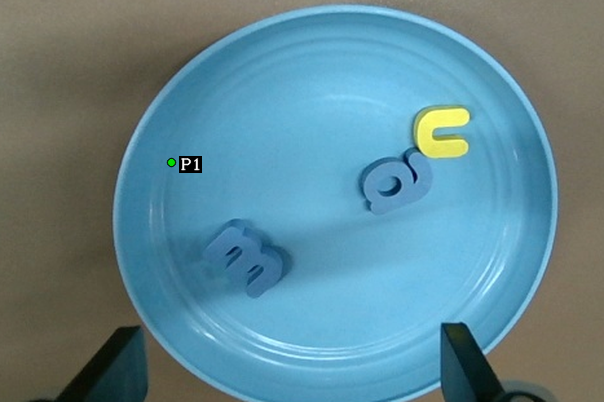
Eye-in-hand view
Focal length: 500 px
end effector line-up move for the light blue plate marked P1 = Left by 2.2 inches / up by 1.9 inches.
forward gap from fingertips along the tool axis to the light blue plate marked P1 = 2.4 inches.
